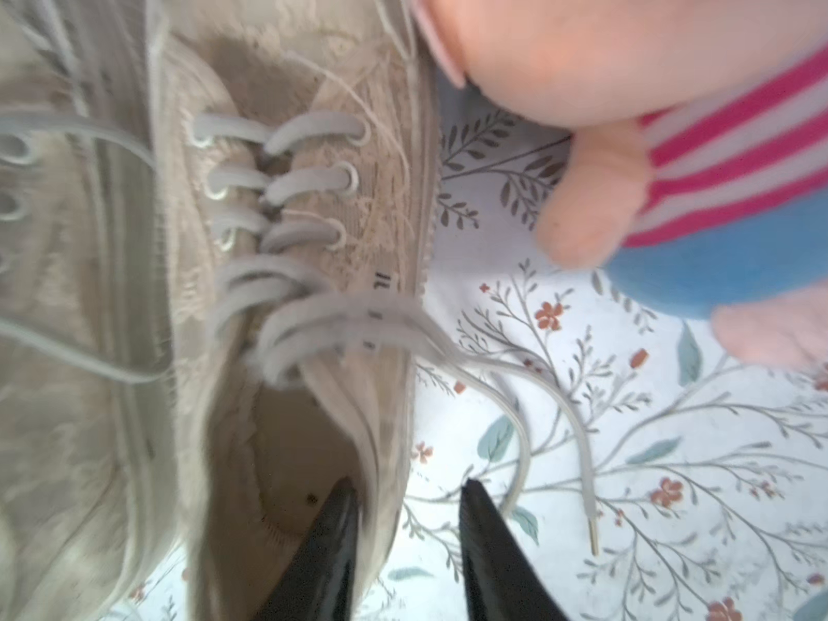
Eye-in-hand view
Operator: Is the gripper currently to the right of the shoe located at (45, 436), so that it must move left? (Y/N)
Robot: Y
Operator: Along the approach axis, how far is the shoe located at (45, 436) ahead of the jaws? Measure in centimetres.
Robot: Roughly 1.0 cm
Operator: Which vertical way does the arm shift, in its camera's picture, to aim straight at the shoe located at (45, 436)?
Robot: Up
